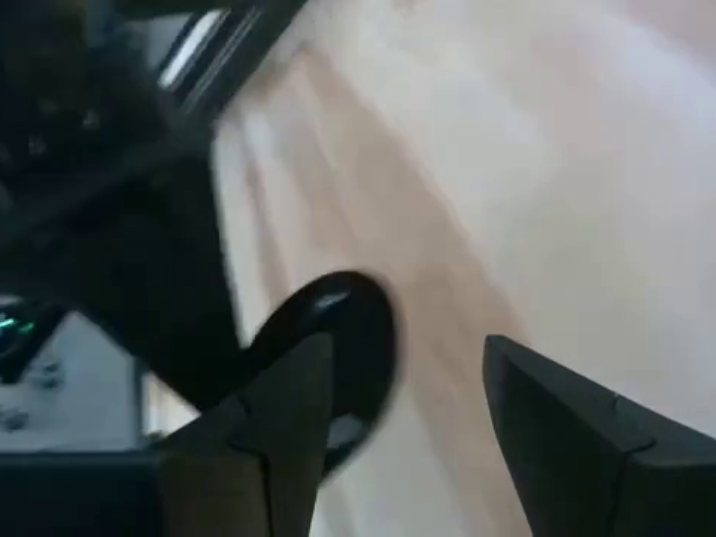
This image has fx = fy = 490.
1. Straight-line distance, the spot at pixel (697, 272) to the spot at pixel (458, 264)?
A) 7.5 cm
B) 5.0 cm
A
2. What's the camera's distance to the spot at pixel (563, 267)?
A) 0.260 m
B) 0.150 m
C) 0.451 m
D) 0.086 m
B
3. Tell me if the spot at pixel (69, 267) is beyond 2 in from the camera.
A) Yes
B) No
A
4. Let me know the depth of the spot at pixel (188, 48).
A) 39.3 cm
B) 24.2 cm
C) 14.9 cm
A
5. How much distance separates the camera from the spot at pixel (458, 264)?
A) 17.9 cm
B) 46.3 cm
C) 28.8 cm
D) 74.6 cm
A
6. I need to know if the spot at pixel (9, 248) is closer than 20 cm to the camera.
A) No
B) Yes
B
